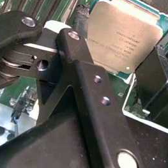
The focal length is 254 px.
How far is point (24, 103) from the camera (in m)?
0.23
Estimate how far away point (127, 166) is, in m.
0.06
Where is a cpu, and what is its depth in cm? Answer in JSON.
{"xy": [126, 30], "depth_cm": 14.3}
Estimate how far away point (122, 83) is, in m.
0.21
